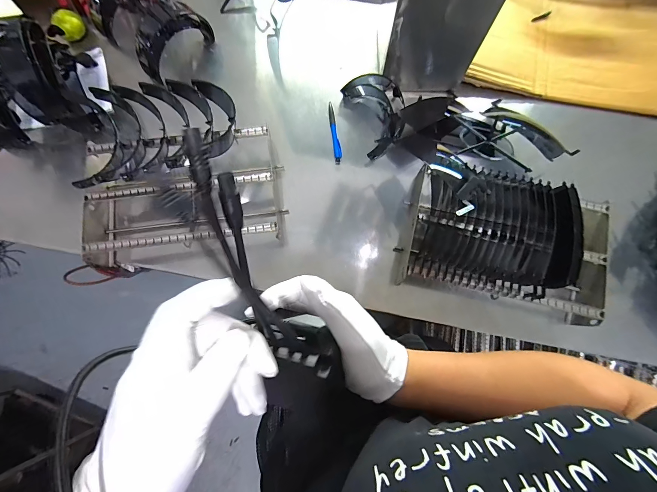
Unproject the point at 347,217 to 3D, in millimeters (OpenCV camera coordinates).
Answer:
(71, -108, 1189)

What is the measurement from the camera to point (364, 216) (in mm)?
1199

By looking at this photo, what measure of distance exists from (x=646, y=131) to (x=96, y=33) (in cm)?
113.0

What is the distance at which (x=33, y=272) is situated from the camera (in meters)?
1.310

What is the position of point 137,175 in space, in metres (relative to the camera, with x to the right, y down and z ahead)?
(-0.325, -0.119, 0.529)

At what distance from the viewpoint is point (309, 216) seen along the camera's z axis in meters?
1.189

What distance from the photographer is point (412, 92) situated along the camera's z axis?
2.033 ft

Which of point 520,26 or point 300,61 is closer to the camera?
point 520,26

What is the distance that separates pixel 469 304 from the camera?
0.533 m

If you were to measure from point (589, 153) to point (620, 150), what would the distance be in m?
0.049

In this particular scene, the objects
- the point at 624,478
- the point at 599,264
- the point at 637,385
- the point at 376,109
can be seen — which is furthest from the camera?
the point at 376,109

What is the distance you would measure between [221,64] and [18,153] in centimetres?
42.6

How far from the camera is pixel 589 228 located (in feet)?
1.737

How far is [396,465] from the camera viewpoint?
7.04 inches

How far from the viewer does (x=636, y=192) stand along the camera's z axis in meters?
0.653

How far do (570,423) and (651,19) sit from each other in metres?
0.863

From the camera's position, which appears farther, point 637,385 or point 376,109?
point 376,109

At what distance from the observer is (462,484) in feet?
0.532

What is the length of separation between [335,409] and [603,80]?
80.2 centimetres

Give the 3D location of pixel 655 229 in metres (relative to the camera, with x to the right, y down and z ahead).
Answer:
(0.573, -0.028, 0.544)

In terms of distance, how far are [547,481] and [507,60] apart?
0.724 metres

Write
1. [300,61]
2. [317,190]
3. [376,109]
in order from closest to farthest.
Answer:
[376,109] → [300,61] → [317,190]
